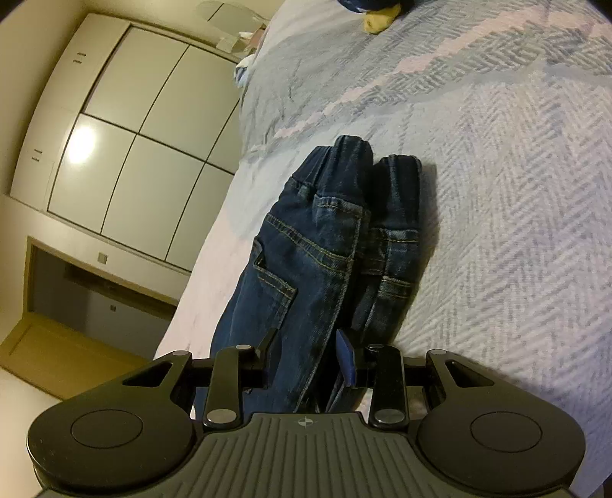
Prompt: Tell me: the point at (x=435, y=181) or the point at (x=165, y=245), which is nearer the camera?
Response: the point at (x=435, y=181)

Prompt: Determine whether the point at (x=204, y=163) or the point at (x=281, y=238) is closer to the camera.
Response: the point at (x=281, y=238)

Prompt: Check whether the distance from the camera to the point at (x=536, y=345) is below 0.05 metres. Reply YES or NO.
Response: NO

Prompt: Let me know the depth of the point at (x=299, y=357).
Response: roughly 0.145 metres

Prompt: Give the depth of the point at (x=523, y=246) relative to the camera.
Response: roughly 0.093 metres

